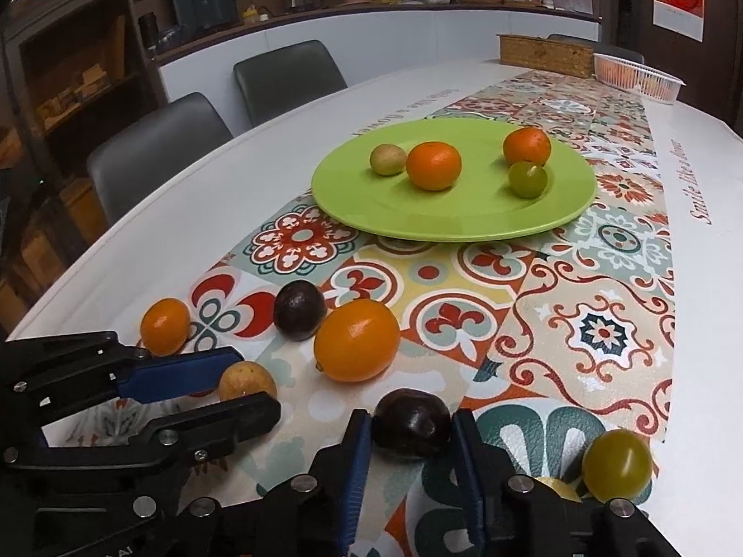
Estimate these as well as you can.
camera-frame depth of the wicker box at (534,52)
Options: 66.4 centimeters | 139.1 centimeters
66.4 centimeters
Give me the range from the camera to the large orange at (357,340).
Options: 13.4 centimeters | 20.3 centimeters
13.4 centimeters
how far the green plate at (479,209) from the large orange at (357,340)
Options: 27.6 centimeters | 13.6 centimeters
13.6 centimeters
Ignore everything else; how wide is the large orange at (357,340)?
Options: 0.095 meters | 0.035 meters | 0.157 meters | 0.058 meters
0.035 meters
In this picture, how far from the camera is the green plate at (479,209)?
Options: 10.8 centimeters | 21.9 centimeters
21.9 centimeters
